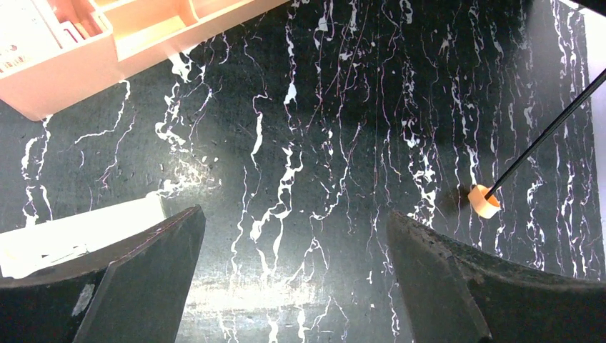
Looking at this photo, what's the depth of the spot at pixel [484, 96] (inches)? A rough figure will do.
20

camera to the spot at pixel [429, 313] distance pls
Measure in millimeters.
99

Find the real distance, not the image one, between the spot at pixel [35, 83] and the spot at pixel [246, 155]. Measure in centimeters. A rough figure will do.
18

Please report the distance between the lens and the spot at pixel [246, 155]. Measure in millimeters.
335

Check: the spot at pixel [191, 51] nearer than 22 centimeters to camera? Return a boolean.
False

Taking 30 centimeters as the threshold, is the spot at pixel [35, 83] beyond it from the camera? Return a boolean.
False

